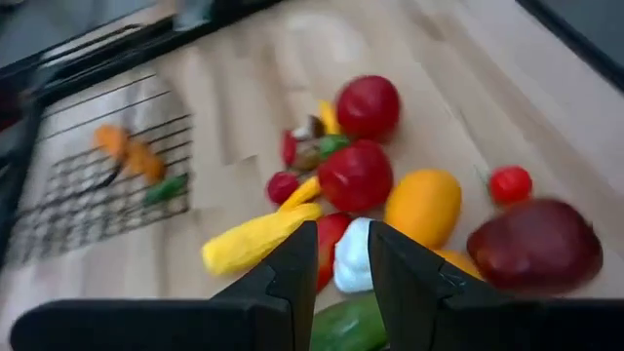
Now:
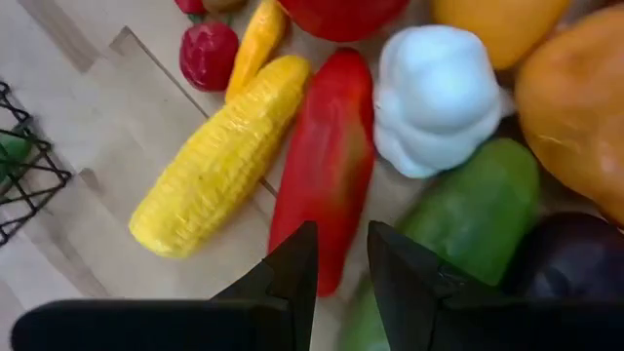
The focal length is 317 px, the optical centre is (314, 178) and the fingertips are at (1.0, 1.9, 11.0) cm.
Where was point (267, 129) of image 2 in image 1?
[286, 232]
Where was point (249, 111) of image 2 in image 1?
[282, 221]
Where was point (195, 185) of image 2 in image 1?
[240, 242]
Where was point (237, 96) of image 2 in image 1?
[283, 211]
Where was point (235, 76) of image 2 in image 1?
[288, 201]
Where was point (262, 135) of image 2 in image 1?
[282, 234]
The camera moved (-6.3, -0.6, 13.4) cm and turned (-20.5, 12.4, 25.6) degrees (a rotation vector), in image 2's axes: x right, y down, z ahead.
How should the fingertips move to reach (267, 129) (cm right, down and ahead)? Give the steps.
Match in image 1: (286, 232)
Lens distortion: small
Without the rotation = (286, 232) rotated by (20.5, -12.4, -25.6) degrees = (218, 144)
Parallax in x = 218 - 267 = -49 px
Pixels from centre = 218 - 314 = -96 px
Depth = (focal length * move right - pixels from centre * move ahead) / parallax = (317 * (-6.3) - (-96) * 13.4) / (-49) = (-1997.1 - (-1286.4)) / (-49) = -710.7 / (-49) = 14.5 cm
Right of the camera = (x - centre x) * depth / focal length = (267 - 314) * 14.5 / 317 = -2.1 cm
Down from the camera = (y - centre y) * depth / focal length = (129 - 178) * 14.5 / 317 = -2.2 cm
Offset = (right, down, depth) - fingertips = (-2.1, -2.2, 14.5) - (1.0, 1.9, 11.0) = (-3.1, -4.1, 3.5) cm
Between the fingers? no
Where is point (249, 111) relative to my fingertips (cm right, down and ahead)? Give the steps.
Match in image 1: (282, 221)
Lens distortion: small
Without the rotation = (282, 221) rotated by (20.5, -12.4, -25.6) degrees = (208, 135)
Parallax in x = 208 - 249 = -41 px
Pixels from centre = 208 - 314 = -106 px
Depth = (focal length * move right - pixels from centre * move ahead) / parallax = (317 * (-6.3) - (-106) * 13.4) / (-41) = (-1997.1 - (-1420.4)) / (-41) = -576.7 / (-41) = 14.1 cm
Right of the camera = (x - centre x) * depth / focal length = (249 - 314) * 14.1 / 317 = -2.9 cm
Down from the camera = (y - centre y) * depth / focal length = (111 - 178) * 14.1 / 317 = -3.0 cm
Offset = (right, down, depth) - fingertips = (-2.9, -3.0, 14.1) - (1.0, 1.9, 11.0) = (-3.9, -4.9, 3.1) cm
Between the fingers? no
